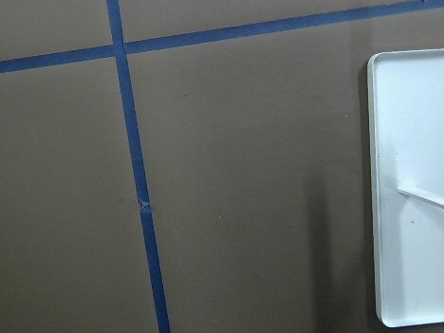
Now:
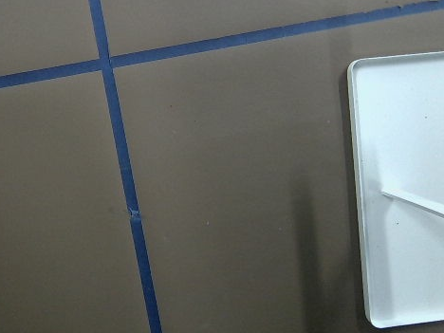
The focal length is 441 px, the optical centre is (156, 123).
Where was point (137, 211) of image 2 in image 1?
[147, 202]
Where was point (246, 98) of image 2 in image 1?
[263, 89]
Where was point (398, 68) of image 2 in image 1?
[420, 63]
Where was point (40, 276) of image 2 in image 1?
[46, 267]
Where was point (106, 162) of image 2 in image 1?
[117, 152]
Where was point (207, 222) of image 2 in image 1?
[219, 216]
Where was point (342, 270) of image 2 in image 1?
[354, 268]
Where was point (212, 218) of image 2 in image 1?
[224, 212]
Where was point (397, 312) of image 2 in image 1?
[408, 312]
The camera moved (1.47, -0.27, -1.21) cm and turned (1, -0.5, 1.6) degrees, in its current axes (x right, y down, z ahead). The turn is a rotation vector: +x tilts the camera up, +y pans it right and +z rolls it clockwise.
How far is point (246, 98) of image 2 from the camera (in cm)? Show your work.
Match in image 1: (263, 89)
Lens distortion: small
Without the rotation = (263, 89) rotated by (-1, 0.5, -1.6) degrees = (266, 94)
Shift in x = 266 − 246 = 20 px
Pixels from centre = 266 − 156 = 110 px
Depth = (focal length × move right − pixels from centre × move ahead) ÷ shift = (441 × 1.47 − 110 × (-1.21)) ÷ 20 = (648.27 − (-133.1)) ÷ 20 = 781.37 ÷ 20 = 39.1 cm
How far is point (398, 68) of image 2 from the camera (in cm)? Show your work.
Match in image 1: (420, 63)
Lens distortion: small
Without the rotation = (420, 63) rotated by (-1, 0.5, -1.6) degrees = (423, 63)
Shift in x = 423 − 398 = 25 px
Pixels from centre = 423 − 156 = 267 px
Depth = (focal length × move right − pixels from centre × move ahead) ÷ shift = (441 × 1.47 − 267 × (-1.21)) ÷ 25 = (648.27 − (-323.07)) ÷ 25 = 971.34 ÷ 25 = 38.9 cm
